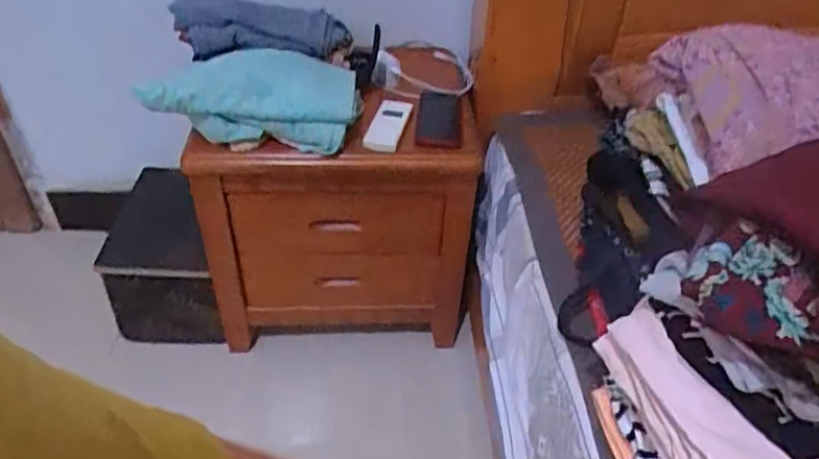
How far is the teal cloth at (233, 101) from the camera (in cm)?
105.4
